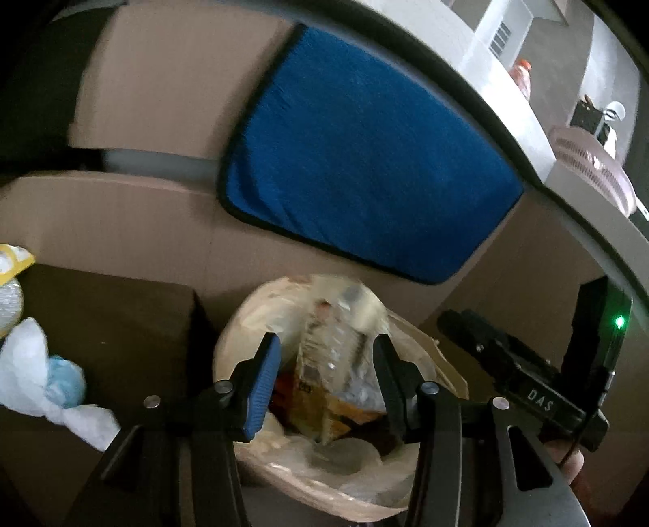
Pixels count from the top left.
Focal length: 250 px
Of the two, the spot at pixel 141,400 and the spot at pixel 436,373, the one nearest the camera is the spot at pixel 141,400.
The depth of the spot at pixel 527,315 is 28.8 cm.
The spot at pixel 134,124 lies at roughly 12.3 cm from the camera.
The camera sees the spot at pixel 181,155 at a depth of 16.0 cm.
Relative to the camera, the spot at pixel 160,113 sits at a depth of 12.7 cm.
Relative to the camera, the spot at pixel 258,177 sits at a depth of 18.1 cm.
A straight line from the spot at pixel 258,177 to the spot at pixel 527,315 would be 40.6 cm long.
